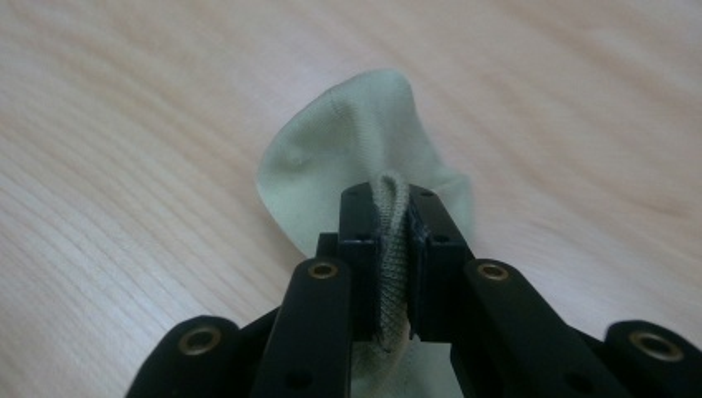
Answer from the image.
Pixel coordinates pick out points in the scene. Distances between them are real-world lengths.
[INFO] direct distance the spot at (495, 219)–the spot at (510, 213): 0.7 centimeters
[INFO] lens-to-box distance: Not in this picture
